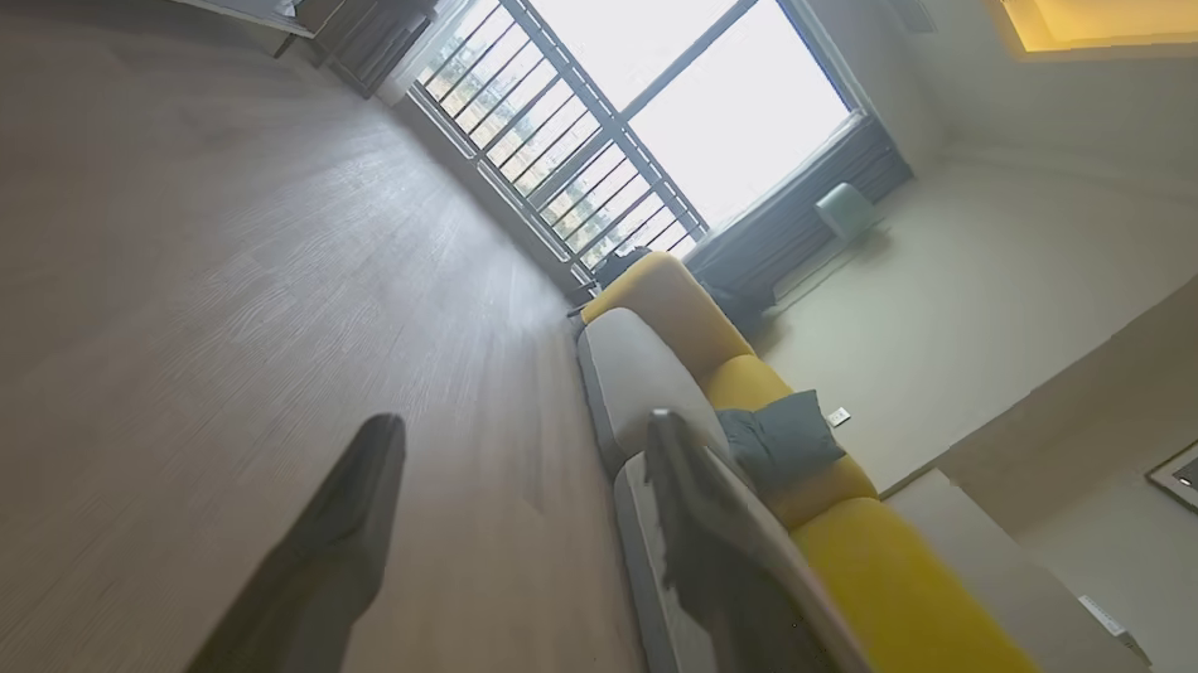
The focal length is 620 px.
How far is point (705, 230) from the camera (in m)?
3.760
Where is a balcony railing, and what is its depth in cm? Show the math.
Location: (515, 100)
Endpoints: (503, 191), (608, 102)
Apparent size = sqrt((608 - 503)^2 + (191 - 102)^2) = 138 px
Actual size: about 78.0 cm
Distance = focal length * actual size / apparent size = 620 * 78.0 / 138 = 350.4 cm
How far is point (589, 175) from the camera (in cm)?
366.3
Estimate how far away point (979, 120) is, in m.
2.926
